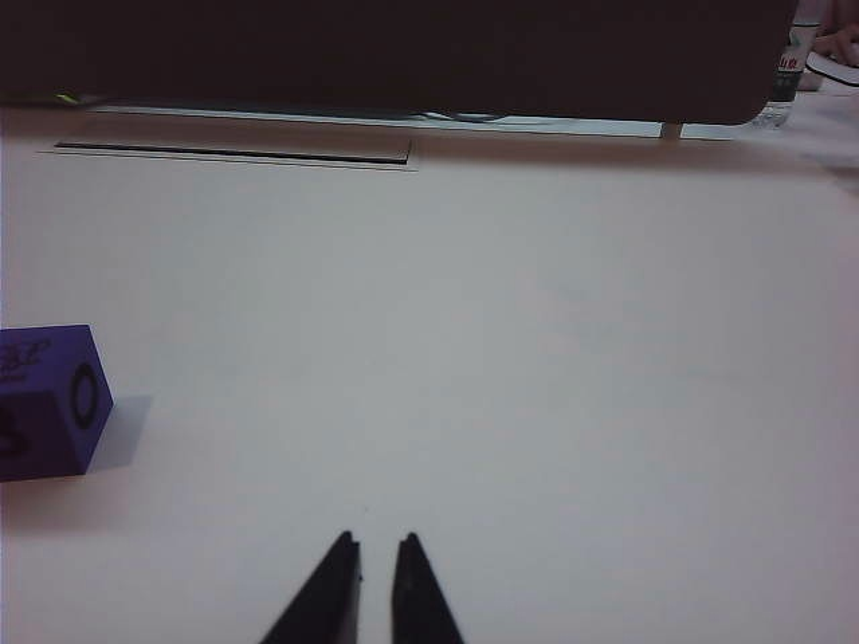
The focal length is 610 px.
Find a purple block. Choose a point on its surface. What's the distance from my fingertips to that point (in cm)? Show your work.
Where the fingertips would meet: at (380, 557), depth ≈ 9.6 cm
Purple block: at (47, 400), depth ≈ 25.3 cm
Forward = object depth − fingertip depth = 25.3 − 9.6 = 15.7 cm
Right of the fingertips ≈ -15.2 cm
Down from the fingertips ≈ -0.4 cm
Distance = √(forward² + right² + down²) = √(15.7² + (-15.2)² + (-0.4)²) = 21.9 cm
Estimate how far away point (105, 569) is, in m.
0.237
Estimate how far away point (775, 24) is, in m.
0.642
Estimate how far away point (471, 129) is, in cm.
73.2
